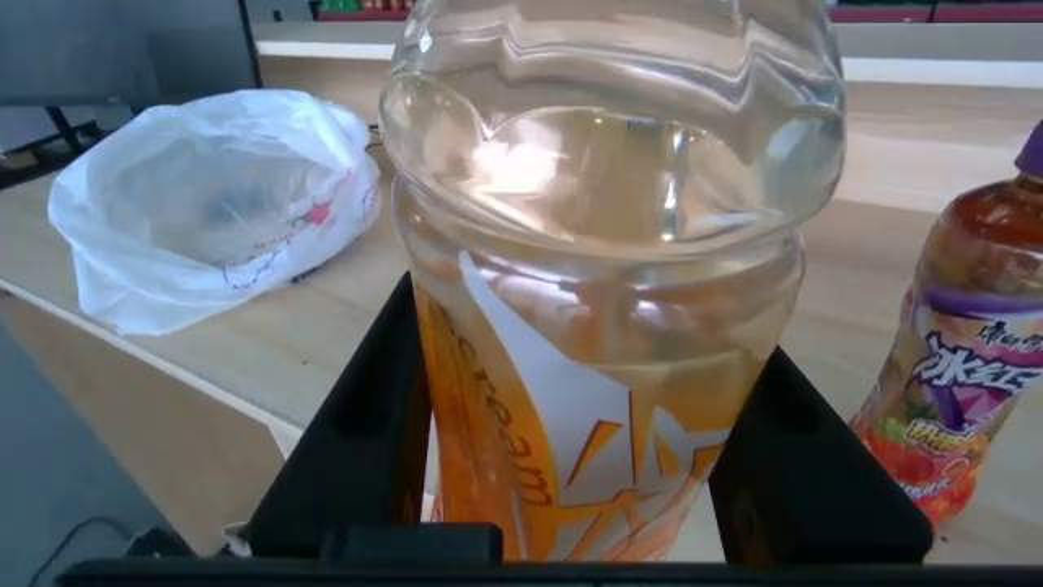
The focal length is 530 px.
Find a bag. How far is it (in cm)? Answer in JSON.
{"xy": [212, 203], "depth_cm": 66.8}
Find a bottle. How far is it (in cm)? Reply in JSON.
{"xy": [965, 361], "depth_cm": 22.5}
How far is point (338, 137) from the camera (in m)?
0.620
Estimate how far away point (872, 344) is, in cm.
41.0
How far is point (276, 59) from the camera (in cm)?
85.9
